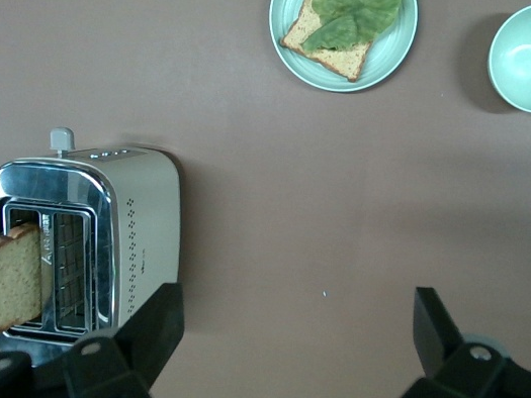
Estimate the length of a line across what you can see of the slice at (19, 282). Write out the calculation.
Physical span ≈ 11.0 cm
Opposite edges: (19, 225), (19, 323)
Apparent span = 323 − 225 = 98 px
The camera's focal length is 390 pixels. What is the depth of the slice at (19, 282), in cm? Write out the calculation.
Depth = focal length × physical span ÷ apparent span = 390 × 11.0 ÷ 98 = 43.8 cm
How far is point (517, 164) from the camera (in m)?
0.55
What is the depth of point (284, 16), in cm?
54.3
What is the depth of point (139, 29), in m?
0.57
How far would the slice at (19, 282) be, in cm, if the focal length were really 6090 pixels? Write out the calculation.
Depth = focal length × physical span ÷ apparent span = 6090 × 11.0 ÷ 98 = 683.6 cm
